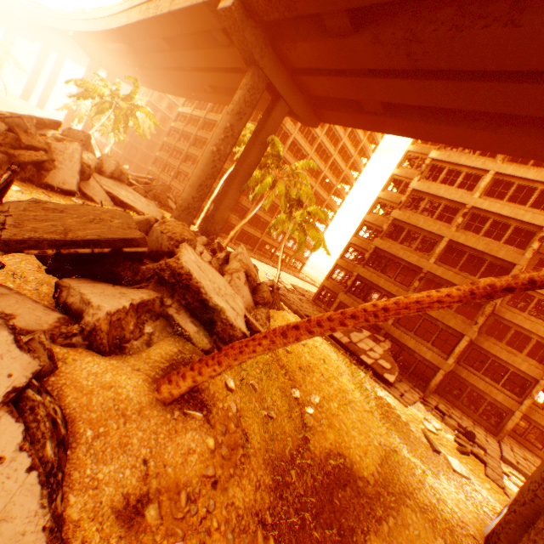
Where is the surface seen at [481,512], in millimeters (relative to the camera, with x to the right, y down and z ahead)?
(8648, 9911, 11227)

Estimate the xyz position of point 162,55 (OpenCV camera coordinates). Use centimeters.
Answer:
(-1276, -2526, 3177)

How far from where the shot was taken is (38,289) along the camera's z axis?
600 centimetres

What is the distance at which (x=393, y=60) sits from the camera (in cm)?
1441

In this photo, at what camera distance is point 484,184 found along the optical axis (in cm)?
2130

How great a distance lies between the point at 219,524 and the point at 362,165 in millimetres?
57086

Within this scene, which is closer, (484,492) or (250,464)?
(250,464)

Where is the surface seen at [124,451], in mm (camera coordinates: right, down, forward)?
(-2300, 2804, 4242)

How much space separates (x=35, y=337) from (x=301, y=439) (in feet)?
24.0

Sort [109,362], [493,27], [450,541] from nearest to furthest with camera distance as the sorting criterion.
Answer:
[109,362], [450,541], [493,27]

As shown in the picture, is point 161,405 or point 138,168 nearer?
point 161,405

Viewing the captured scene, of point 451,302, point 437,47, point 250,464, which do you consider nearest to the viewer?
point 451,302

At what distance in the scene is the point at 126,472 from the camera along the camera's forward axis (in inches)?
160

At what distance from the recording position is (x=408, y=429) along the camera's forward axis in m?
14.3

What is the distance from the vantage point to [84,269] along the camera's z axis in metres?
7.19

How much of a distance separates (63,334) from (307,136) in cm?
4732

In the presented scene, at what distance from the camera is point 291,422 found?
8.21 m

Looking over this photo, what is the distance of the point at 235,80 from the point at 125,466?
31.8 meters

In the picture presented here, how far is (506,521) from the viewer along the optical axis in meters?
9.44

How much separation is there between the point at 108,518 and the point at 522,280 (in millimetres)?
6152

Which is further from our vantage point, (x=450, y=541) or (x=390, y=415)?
(x=390, y=415)

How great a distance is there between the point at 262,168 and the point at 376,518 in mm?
23179

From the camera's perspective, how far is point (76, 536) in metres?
3.22
